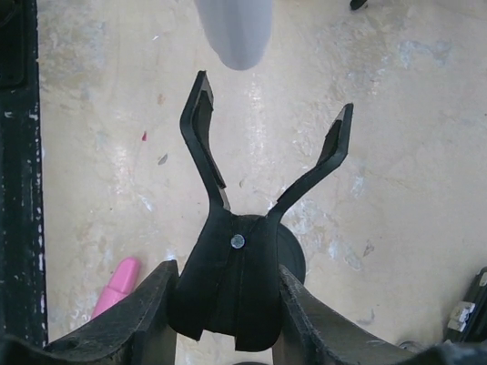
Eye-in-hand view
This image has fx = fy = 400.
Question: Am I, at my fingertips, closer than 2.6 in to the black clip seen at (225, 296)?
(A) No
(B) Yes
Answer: B

